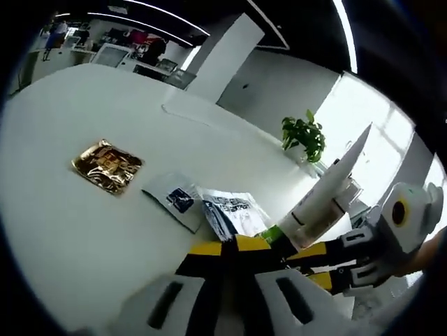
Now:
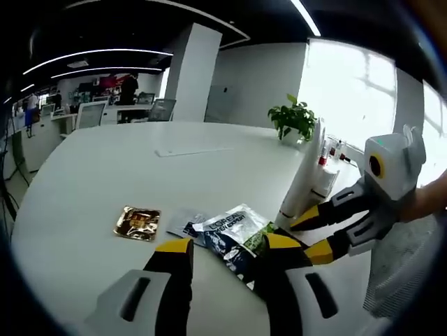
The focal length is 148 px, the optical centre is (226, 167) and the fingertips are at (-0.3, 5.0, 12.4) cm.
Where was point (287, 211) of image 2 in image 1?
[301, 217]
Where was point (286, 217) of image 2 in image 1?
[297, 222]
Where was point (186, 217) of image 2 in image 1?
[176, 181]
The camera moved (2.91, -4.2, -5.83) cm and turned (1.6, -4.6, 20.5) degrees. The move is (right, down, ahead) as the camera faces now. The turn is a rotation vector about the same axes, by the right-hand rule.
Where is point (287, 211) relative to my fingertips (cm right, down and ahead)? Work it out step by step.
In image 1: (301, 217)
Lens distortion: too large to triangulate
Depth: about 21.2 cm
Right of the camera: about 9.6 cm
Down from the camera: about 6.9 cm
From the fingertips = (right, down, depth) - fingertips = (9.6, 6.9, 21.2) - (-0.3, 5.0, 12.4) = (9.9, 1.9, 8.8) cm
Between the fingers? no
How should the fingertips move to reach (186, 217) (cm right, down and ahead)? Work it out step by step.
In image 1: (176, 181)
Lens distortion: too large to triangulate
Depth: about 22.0 cm
Right of the camera: about -6.4 cm
Down from the camera: about 7.9 cm
From the fingertips = (right, down, depth) - fingertips = (-6.4, 7.9, 22.0) - (-0.3, 5.0, 12.4) = (-6.1, 2.9, 9.6) cm
Between the fingers? no
